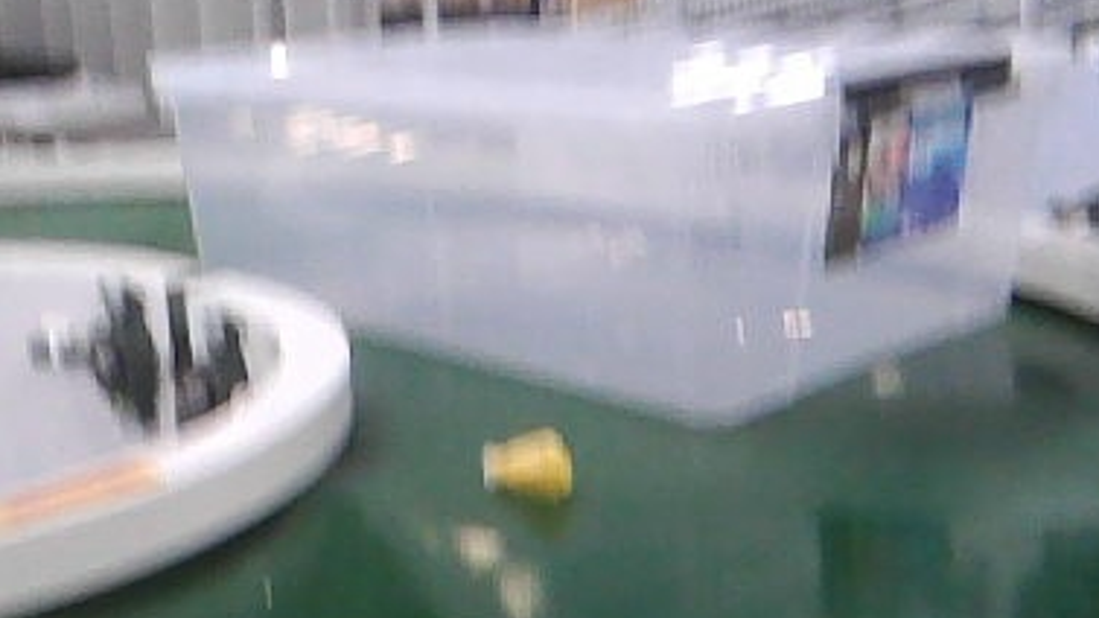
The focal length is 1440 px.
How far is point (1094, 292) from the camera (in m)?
0.954
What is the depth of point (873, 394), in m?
0.819
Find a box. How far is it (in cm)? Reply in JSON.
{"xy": [610, 211], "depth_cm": 81.4}
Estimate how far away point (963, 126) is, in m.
0.858
